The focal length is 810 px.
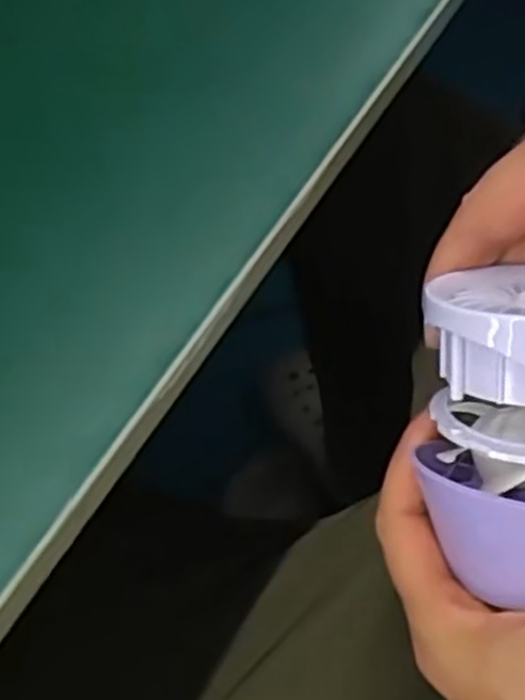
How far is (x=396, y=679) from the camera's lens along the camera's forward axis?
0.34 m

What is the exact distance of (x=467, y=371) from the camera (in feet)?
0.78

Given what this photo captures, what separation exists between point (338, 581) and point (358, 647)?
0.03 m

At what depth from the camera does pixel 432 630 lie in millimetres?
257

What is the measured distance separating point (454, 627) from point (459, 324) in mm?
95

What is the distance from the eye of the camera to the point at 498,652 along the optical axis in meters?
0.24

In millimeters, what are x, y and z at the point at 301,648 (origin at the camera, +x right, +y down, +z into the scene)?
(17, 129, 356)

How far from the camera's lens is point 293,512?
91.5 centimetres

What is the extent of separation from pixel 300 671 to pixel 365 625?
0.112 feet

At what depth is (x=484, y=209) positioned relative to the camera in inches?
9.89

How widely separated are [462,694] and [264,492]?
0.68m

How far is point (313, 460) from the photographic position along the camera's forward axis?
0.96 metres

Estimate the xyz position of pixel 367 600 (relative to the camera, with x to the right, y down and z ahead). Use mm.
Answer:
(47, 111, 363)

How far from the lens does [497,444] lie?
0.24m

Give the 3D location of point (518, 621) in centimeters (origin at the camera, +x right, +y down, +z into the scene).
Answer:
(7.7, 8.2, 24.7)

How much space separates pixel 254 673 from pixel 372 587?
0.06m

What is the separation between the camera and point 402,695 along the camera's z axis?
0.34m
